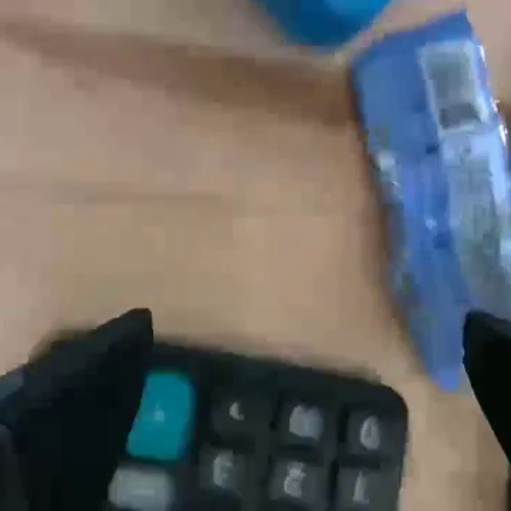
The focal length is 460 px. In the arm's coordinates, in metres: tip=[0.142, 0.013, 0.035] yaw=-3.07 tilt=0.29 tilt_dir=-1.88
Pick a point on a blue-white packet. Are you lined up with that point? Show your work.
Blue-white packet: pixel (437, 141)
Where the gripper would land: (291, 296)
Error right in the image ≈ 0.049 m
Error up in the image ≈ 0.054 m
Image right, in the arm's axes = (cos(yaw), sin(yaw)) = (cos(-3.07), sin(-3.07)) = (-0.997, -0.072)
Image up, in the arm's axes = (-sin(yaw), cos(yaw)) = (0.072, -0.997)
Move = error right · image right + error up · image up = 0.049 · (-0.997, -0.072) + 0.054 · (0.072, -0.997) = (-0.045, -0.057) m
Goal = tip + move = (0.142, 0.013) + (-0.045, -0.057) = (0.097, -0.044) m
Distance to move = √((-0.045)² + (-0.057)²) = 0.073 m
Lined up (within 0.02 m)? 0.073 ≥ 0.02, so no
